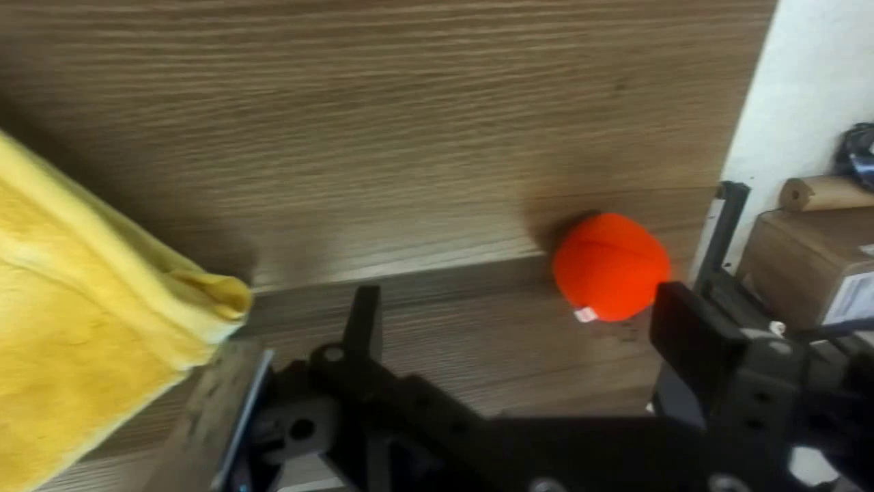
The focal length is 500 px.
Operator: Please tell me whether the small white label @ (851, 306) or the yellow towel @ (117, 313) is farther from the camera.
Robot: small white label
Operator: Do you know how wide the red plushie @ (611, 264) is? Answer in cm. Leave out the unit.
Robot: 5.1
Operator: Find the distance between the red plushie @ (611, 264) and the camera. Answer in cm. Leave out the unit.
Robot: 23.4
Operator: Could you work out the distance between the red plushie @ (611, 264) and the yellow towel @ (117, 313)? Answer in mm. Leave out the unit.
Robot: 224
